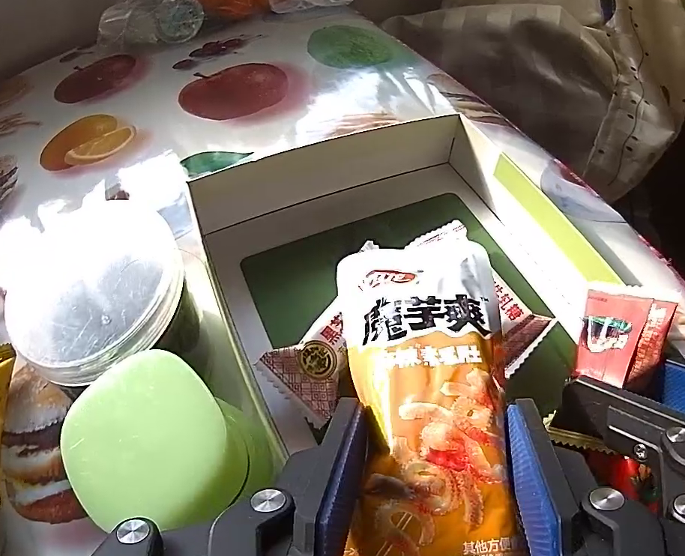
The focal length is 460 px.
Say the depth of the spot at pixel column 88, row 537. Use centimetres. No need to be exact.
It's 14 centimetres away.
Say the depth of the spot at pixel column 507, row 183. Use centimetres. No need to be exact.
It's 22 centimetres away.
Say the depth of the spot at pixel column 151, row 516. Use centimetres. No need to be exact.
It's 9 centimetres away.
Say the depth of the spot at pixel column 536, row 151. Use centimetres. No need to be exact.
It's 27 centimetres away.
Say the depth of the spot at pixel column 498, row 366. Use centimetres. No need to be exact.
It's 12 centimetres away.
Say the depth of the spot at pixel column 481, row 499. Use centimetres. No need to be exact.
It's 10 centimetres away.
